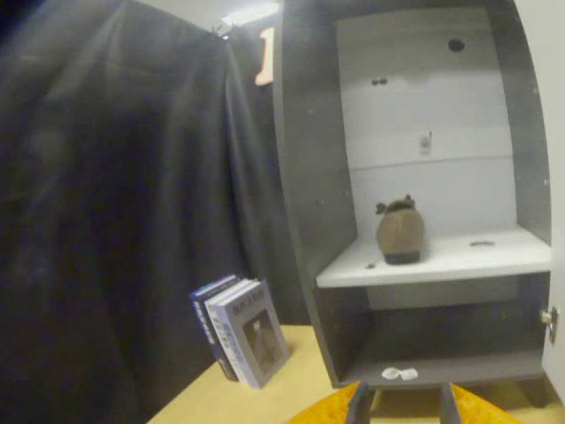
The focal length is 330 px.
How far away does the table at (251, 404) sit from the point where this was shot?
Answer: 617 mm
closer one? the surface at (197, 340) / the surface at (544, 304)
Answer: The surface at (544, 304)
